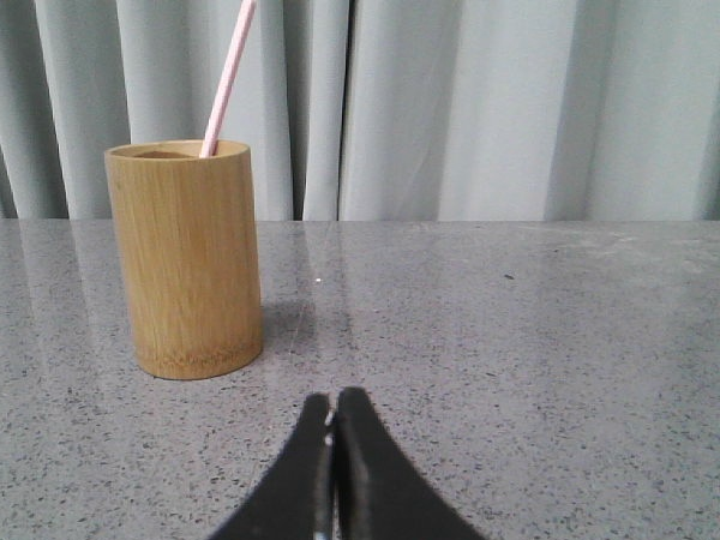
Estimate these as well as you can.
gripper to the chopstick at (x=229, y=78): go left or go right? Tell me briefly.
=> Looks like left.
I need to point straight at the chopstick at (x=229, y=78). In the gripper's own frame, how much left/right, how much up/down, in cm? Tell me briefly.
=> Shift 6.9 centimeters to the left and 5.5 centimeters up.
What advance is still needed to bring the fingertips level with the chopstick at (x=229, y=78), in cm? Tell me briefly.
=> About 29.3 centimeters, forward only.
